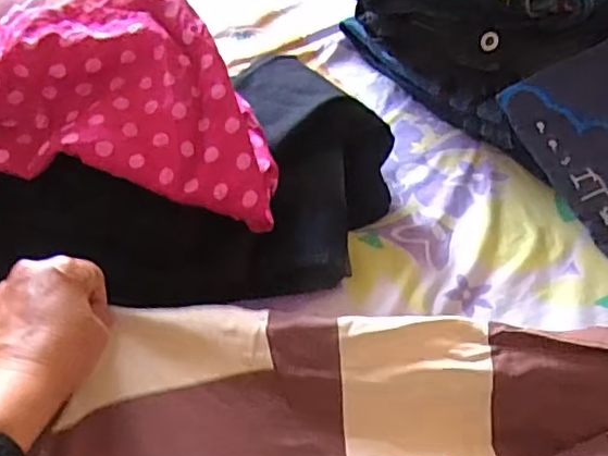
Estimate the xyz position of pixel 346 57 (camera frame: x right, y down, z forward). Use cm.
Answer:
(5.2, -21.5, 81.2)

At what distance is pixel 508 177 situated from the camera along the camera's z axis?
0.650m

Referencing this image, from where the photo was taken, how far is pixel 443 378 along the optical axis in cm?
42.6

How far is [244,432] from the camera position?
41.7 cm

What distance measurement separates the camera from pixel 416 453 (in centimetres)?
41.8

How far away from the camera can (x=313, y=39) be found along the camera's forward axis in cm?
81.7

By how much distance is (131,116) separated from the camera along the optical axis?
1.671 feet

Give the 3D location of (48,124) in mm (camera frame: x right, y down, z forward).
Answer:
(-223, -90, 535)

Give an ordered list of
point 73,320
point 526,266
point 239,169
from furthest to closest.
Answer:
point 526,266 → point 239,169 → point 73,320

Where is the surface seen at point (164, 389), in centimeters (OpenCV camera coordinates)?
(-9.6, 11.0, 42.8)

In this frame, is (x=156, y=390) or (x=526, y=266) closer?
(x=156, y=390)

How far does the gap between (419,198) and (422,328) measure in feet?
0.729

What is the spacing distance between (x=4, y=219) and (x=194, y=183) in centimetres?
16.6

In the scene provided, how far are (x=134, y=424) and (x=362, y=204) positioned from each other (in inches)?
11.95

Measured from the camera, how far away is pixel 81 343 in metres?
0.375

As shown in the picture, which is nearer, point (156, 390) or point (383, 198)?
point (156, 390)

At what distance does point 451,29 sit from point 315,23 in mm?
250

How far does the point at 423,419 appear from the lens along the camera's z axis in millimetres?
423

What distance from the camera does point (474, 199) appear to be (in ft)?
2.079

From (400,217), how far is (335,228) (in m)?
0.084

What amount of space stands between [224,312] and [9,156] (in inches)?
9.17

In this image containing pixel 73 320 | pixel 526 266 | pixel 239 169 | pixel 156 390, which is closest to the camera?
pixel 73 320

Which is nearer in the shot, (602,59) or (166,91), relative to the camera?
(166,91)
